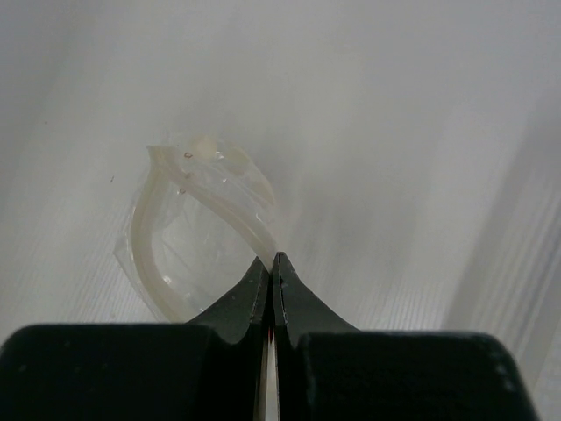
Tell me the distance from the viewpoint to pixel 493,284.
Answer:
about 26.6 cm
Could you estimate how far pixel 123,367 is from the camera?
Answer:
about 3.1 cm
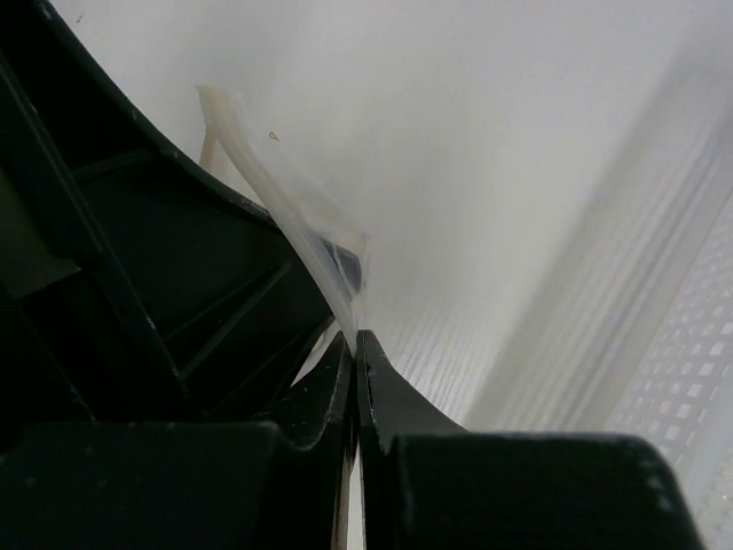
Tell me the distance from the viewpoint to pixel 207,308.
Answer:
about 9.8 cm
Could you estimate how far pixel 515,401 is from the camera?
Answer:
about 25.9 cm
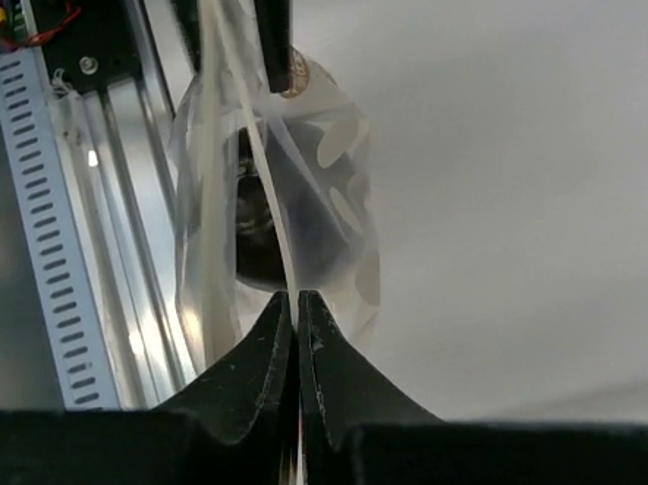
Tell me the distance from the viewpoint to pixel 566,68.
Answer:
about 39.8 cm
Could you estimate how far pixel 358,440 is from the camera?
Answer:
about 3.6 cm
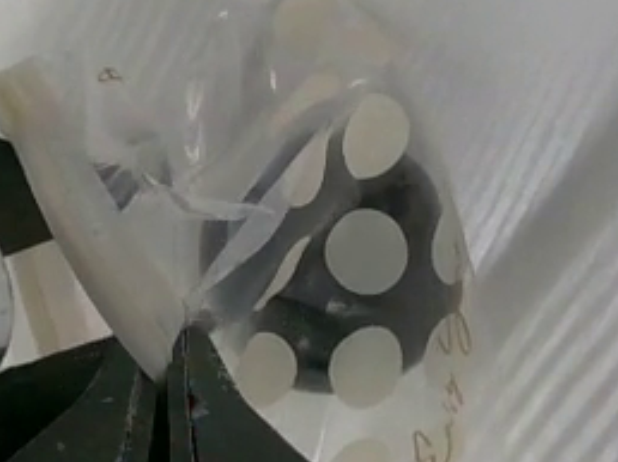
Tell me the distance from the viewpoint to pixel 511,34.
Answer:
about 25.0 cm
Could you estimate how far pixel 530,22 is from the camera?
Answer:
about 24.9 cm
